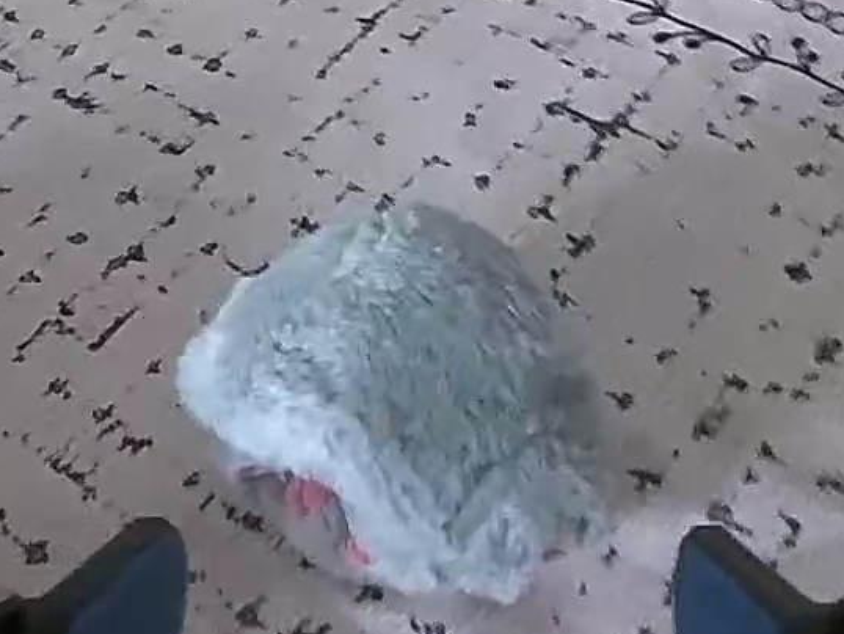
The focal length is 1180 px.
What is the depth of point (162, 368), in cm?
33.6
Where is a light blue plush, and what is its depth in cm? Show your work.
Position in the image: (399, 363)
Edge pixels: (281, 256), (545, 556)
Apparent size = √((545 − 281)² + (556 − 256)²) = 400 px
Actual size ≈ 8.8 cm
Distance = focal length × actual size ÷ apparent size = 1180 × 8.8 ÷ 400 = 26.0 cm
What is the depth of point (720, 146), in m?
0.38
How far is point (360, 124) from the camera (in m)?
0.39
